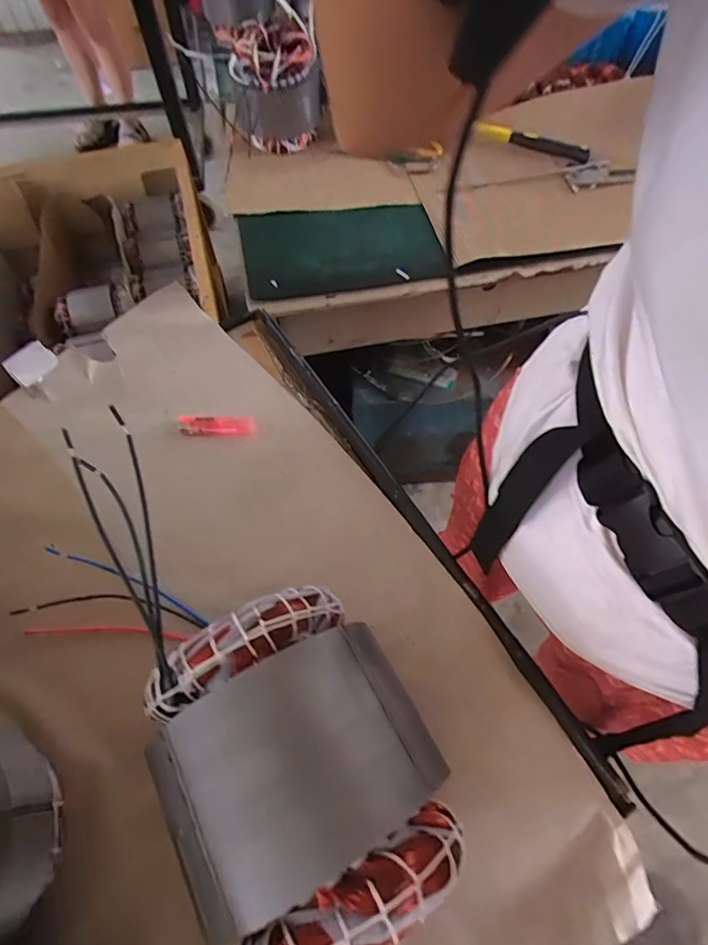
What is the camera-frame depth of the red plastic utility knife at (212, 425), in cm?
52.2
